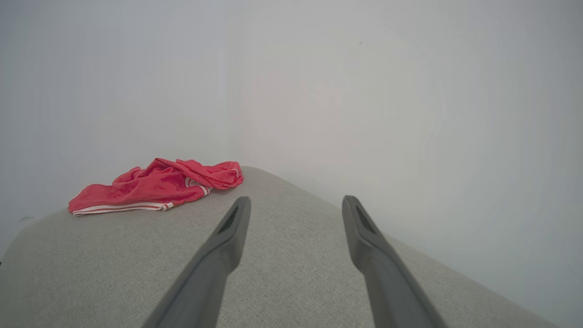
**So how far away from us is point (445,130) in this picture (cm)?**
around 43.7 centimeters

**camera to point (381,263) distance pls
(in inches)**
around 2.8 inches

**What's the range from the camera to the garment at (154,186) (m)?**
around 0.402 meters

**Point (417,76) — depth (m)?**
around 0.450 meters

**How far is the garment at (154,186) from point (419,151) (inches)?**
around 20.6 inches

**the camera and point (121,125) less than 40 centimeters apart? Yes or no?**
no

